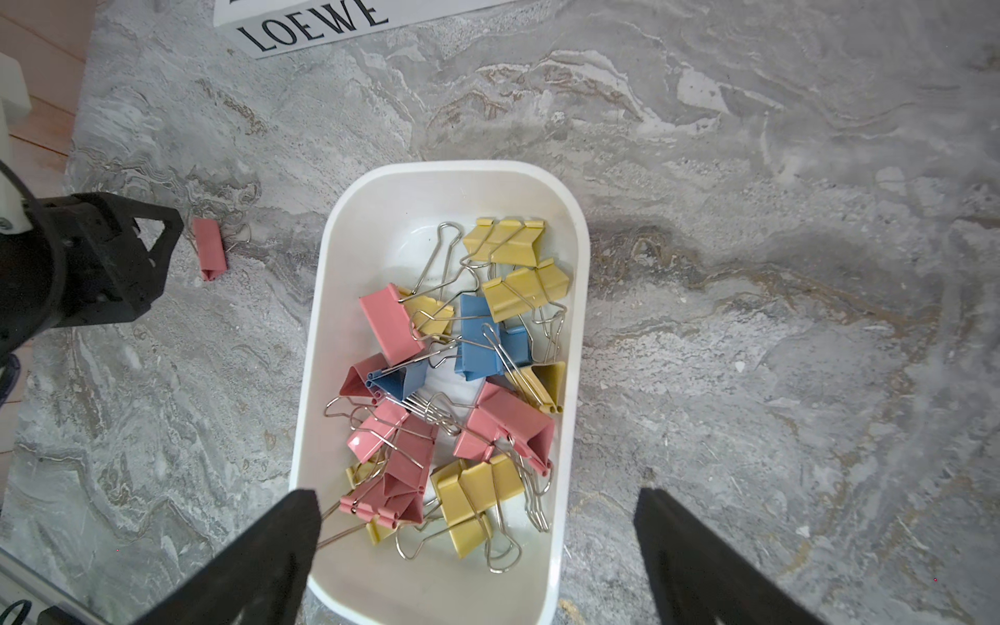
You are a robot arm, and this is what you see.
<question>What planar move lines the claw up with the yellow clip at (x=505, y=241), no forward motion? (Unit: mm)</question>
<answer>Right by 15 mm and up by 22 mm</answer>
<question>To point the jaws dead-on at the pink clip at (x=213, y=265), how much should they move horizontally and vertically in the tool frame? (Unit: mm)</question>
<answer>Left by 251 mm and down by 25 mm</answer>
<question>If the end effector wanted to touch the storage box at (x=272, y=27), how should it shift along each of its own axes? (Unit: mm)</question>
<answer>Left by 185 mm, up by 157 mm and forward by 314 mm</answer>
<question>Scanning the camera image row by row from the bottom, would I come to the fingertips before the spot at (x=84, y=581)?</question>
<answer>No</answer>
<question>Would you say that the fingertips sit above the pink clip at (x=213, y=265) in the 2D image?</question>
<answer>No</answer>
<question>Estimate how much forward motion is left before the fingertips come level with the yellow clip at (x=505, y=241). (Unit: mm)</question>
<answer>Roughly 158 mm</answer>
